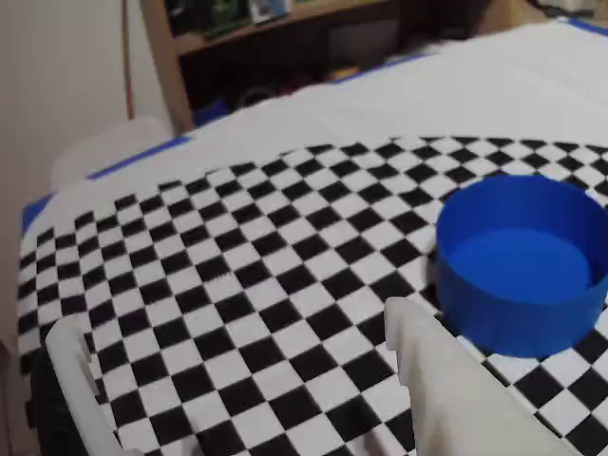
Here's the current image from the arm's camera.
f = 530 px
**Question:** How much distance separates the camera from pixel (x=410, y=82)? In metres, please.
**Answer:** 0.502 m

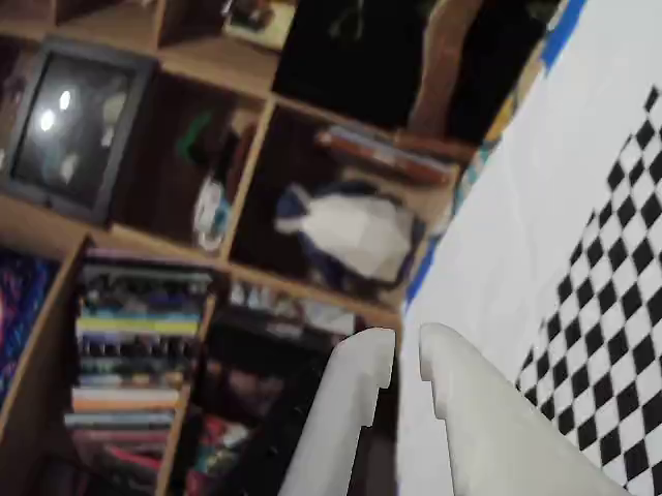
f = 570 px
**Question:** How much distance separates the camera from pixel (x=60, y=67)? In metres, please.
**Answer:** 1.206 m

